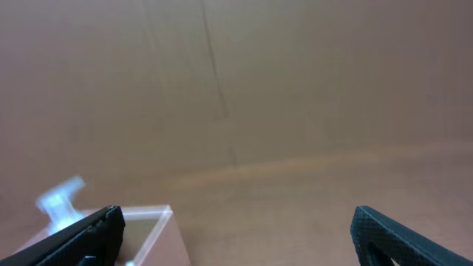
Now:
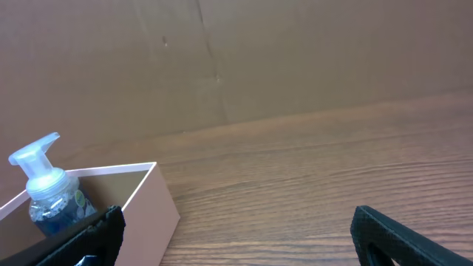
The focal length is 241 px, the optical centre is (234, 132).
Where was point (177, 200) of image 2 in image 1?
[188, 246]
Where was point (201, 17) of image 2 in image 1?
[213, 69]
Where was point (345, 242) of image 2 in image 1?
out of view
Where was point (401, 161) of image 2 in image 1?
[409, 208]
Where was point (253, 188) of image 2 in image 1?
[262, 234]
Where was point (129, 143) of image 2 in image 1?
[140, 184]
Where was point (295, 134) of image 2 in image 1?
[302, 178]
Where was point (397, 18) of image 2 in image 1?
[394, 70]
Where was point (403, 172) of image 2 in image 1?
[411, 220]
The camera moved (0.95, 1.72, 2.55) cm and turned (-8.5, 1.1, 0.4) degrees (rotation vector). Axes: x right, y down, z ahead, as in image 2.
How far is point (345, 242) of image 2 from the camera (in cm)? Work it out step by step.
Match in image 1: out of view, so can't triangulate
Estimated depth ≈ 27.5 cm
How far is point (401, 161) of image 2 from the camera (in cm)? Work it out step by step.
Match in image 1: (409, 208)
Lens distortion: small
Without the rotation = (409, 208) rotated by (8.5, -1.1, -0.4) degrees = (397, 168)
Shift in y = 168 - 161 = 7 px, too small to triangulate
Estimated depth ≈ 37.7 cm
